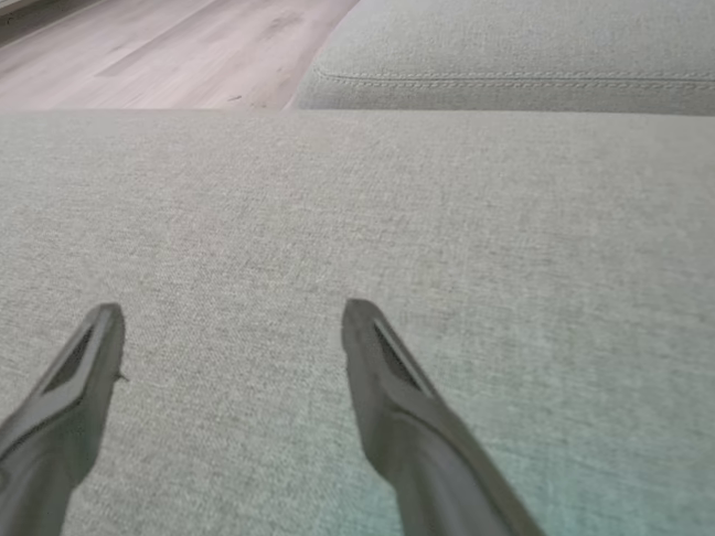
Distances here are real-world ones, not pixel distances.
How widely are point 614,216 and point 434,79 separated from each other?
0.289m

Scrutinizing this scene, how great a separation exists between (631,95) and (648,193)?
9.78 inches

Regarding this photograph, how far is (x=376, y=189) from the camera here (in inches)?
8.42

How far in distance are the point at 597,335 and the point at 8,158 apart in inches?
11.30

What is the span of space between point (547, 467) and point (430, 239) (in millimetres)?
81

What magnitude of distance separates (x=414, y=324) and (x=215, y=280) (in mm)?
62

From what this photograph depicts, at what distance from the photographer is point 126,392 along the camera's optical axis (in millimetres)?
134

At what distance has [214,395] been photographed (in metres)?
0.133

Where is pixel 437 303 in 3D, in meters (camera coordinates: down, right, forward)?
(0.010, 0.021, 0.160)

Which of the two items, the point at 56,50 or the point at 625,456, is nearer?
the point at 625,456

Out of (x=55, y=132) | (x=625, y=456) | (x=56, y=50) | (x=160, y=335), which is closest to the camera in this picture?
(x=625, y=456)

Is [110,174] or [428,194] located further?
[110,174]

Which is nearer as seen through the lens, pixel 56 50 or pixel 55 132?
pixel 55 132

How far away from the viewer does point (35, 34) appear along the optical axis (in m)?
2.138

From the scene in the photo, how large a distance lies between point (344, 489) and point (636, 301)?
0.094m

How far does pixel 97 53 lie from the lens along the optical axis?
5.862ft

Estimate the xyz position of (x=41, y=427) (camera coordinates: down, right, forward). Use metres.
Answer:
(0.023, -0.044, 0.069)

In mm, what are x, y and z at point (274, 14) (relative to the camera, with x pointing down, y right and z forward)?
(-908, -295, 1942)

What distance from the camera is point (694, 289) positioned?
0.542ft

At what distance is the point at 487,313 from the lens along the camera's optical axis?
6.14 inches

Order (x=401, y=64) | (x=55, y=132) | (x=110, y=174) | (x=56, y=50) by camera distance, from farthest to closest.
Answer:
1. (x=56, y=50)
2. (x=401, y=64)
3. (x=55, y=132)
4. (x=110, y=174)

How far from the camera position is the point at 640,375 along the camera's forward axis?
14.1cm

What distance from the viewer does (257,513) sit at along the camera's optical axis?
0.363 feet
